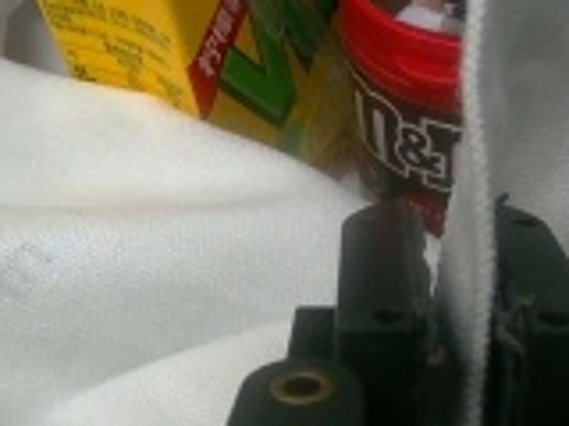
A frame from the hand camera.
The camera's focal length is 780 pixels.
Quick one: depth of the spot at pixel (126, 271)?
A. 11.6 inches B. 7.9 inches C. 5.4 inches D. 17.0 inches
C. 5.4 inches

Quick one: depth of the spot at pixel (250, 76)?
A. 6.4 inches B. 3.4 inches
A. 6.4 inches

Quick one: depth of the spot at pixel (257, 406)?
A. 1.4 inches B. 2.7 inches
B. 2.7 inches

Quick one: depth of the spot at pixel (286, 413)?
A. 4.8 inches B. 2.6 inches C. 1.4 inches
B. 2.6 inches

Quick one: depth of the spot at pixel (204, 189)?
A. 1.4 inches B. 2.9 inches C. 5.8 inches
C. 5.8 inches

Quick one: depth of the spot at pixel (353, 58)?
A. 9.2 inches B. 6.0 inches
B. 6.0 inches

